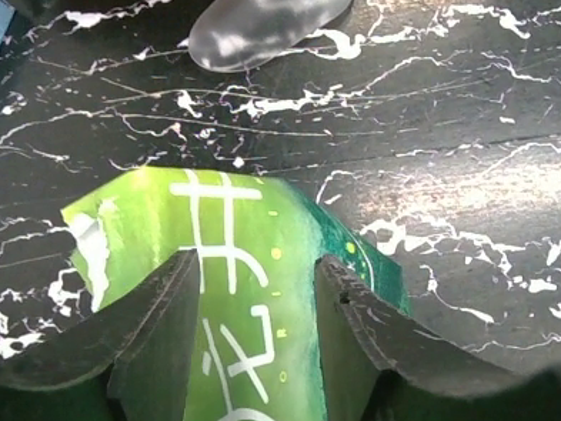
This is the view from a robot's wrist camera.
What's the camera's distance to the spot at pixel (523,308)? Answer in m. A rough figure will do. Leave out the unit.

0.33

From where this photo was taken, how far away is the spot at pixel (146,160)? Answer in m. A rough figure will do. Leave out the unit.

0.37

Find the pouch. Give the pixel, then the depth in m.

(246,320), 0.17 metres

